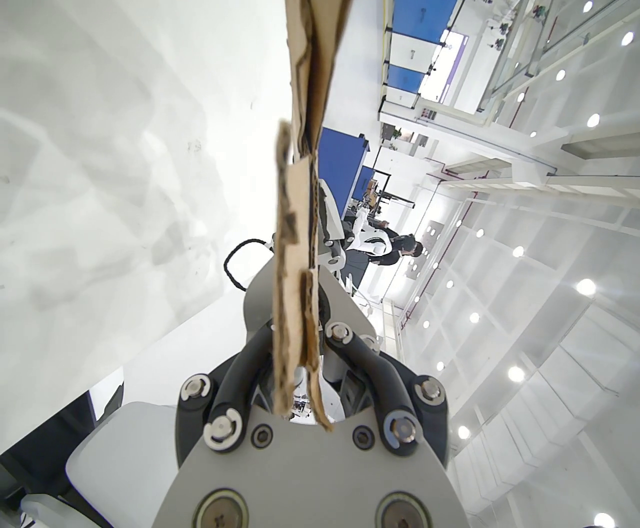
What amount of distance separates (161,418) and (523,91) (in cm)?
828.9

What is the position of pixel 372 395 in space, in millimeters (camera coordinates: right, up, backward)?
(19, -39, -74)

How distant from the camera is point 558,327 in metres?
3.817

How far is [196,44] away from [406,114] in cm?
703.9

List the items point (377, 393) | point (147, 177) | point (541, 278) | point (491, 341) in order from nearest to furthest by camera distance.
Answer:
1. point (377, 393)
2. point (147, 177)
3. point (541, 278)
4. point (491, 341)

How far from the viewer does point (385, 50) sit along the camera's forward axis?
4252 mm

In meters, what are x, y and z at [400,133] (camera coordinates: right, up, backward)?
(2.589, 3.977, -6.813)

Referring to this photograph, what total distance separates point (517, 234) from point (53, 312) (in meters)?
7.135

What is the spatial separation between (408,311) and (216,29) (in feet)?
28.575

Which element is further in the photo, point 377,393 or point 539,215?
point 539,215

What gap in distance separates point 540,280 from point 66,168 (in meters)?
6.213

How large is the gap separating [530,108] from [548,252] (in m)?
3.317

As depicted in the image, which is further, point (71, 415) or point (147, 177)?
point (71, 415)

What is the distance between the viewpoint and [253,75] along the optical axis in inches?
13.15

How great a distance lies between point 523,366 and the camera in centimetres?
423.5

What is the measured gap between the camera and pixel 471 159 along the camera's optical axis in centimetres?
661.3

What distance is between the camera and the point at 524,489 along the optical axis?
11.170 feet

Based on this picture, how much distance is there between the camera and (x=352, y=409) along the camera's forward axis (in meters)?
0.087

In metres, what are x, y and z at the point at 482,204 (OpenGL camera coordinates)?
(4.921, 1.903, -6.719)

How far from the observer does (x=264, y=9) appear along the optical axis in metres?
0.296

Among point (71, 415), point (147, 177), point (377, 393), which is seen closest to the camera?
point (377, 393)

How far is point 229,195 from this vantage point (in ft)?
1.312

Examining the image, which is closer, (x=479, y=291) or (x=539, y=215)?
(x=539, y=215)
